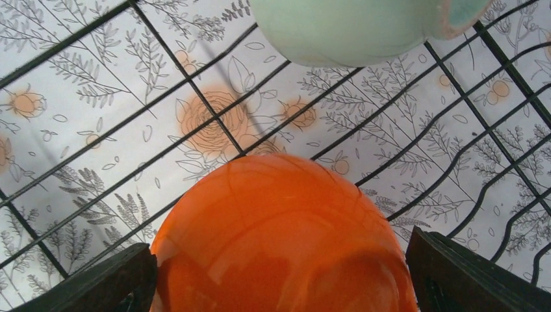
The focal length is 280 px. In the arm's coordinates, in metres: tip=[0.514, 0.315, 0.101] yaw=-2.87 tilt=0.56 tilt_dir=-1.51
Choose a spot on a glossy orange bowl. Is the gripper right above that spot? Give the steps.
Glossy orange bowl: pixel (276, 242)
Going straight down, the gripper lands at: (282, 257)
Gap right in the picture ≈ -0.003 m
Gap up in the picture ≈ 0.008 m
Picture right, in the arm's axes = (cos(yaw), sin(yaw)) = (cos(-2.87), sin(-2.87)) = (-0.963, -0.268)
Picture up, in the arm's axes = (-sin(yaw), cos(yaw)) = (0.268, -0.963)
Move = gap right × picture right + gap up × picture up = -0.003 × (-0.963, -0.268) + 0.008 × (0.268, -0.963) = (0.005, -0.007) m
Goal = tip + move = (0.514, 0.315) + (0.005, -0.007) = (0.519, 0.308) m
Length of the move = √(0.005² + (-0.007)²) = 0.009 m
Lined up (within 0.02 m)? 0.009 < 0.02, so yes
